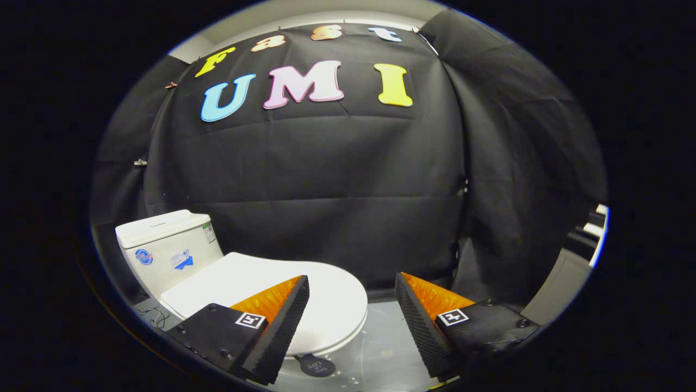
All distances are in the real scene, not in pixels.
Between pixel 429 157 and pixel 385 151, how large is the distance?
20.6 cm

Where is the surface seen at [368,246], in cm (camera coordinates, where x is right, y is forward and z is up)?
(6.7, 74.7, -21.6)

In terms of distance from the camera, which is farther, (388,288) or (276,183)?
(388,288)

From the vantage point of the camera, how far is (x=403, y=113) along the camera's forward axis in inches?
26.53

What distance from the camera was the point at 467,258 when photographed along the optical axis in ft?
2.376

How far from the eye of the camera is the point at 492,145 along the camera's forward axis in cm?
53.2

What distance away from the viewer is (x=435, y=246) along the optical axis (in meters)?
0.794

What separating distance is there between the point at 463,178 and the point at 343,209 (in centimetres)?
58.6

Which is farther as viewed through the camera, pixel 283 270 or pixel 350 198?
pixel 350 198

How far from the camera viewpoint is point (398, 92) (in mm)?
653

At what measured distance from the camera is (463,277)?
0.722 meters

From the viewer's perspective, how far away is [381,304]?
2.177ft

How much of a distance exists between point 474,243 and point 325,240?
703 millimetres

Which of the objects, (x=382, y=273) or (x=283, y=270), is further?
(x=382, y=273)

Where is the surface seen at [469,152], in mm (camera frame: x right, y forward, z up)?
(536, 666, 270)

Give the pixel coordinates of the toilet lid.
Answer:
[272,283]

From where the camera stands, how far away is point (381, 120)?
0.672 metres

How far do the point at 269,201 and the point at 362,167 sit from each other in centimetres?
40.8
